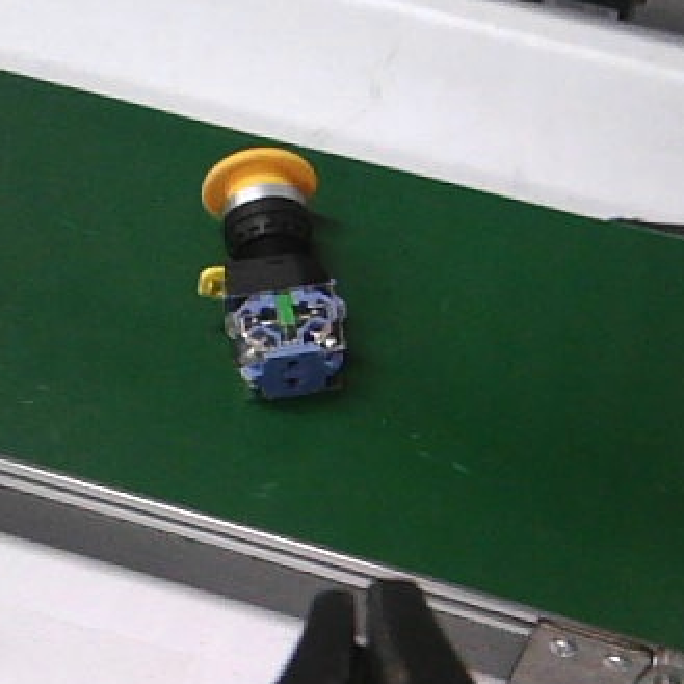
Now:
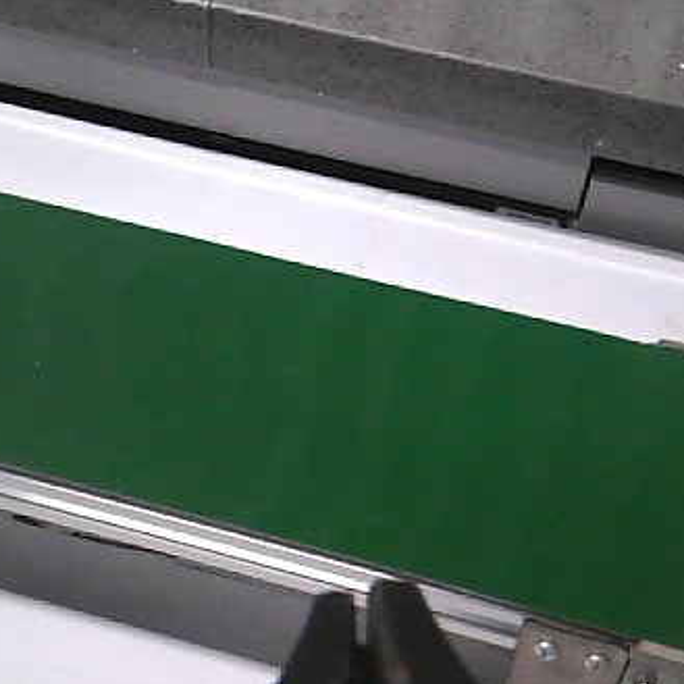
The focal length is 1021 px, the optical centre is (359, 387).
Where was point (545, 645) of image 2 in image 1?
[561, 644]
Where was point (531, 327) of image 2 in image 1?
[568, 224]
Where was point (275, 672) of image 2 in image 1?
[281, 617]
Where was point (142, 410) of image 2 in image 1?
[116, 363]
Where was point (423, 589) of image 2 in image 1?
[426, 585]
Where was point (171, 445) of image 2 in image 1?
[150, 410]
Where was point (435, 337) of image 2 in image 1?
[454, 245]
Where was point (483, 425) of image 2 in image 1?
[504, 367]
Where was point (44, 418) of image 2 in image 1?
[7, 379]
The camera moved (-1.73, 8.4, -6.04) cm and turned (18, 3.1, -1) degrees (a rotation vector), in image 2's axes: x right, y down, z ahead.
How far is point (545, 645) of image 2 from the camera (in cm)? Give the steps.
In image 1: (561, 644)
Lens distortion: small
Corrected for the turn = (561, 644) rotated by (-18, -3.1, 1) degrees = (520, 1027)
Shift in y = 1027 - 645 = 382 px
Pixels from centre = 1027 - 387 = 640 px
Depth = (focal length * move down - pixels from centre * move ahead) / shift = (1021 * 8.4 - 640 * (-6.04)) / 382 = (8576.4 - (-3865.6)) / 382 = 12442 / 382 = 32.6 cm
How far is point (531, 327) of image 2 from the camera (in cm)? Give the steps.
In image 1: (568, 224)
Lens distortion: small
Corrected for the turn = (568, 224) rotated by (-18, -3.1, 1) degrees = (511, 551)
Shift in y = 551 - 327 = 224 px
Pixels from centre = 551 - 387 = 164 px
Depth = (focal length * move down - pixels from centre * move ahead) / shift = (1021 * 8.4 - 164 * (-6.04)) / 224 = (8576.4 - (-990.56)) / 224 = 9566.96 / 224 = 42.7 cm
